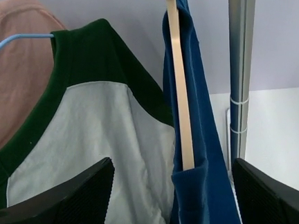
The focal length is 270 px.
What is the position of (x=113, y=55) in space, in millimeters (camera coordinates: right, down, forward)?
(-54, -84, 422)

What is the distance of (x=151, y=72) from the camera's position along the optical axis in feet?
2.093

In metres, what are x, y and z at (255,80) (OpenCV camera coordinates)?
(0.256, -0.078, 0.639)

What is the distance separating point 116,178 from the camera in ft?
1.377

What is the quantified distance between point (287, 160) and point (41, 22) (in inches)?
21.08

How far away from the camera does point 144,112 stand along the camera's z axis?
518 millimetres

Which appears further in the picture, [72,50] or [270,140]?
[270,140]

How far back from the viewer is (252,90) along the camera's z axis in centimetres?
67.4

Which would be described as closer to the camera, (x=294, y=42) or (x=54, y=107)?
(x=54, y=107)

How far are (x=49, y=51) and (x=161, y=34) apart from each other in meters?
0.218

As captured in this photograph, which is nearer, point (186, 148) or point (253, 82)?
point (186, 148)

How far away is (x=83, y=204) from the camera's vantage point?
0.105 m

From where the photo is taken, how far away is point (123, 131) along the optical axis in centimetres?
44.4

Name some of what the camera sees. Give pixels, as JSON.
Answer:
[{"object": "dark blue t-shirt", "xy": [207, 191]}, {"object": "wooden hanger", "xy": [179, 87]}]

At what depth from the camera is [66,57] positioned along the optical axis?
335mm

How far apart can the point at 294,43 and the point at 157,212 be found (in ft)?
1.449

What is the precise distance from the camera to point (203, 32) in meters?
0.535

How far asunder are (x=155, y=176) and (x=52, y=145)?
0.268 m
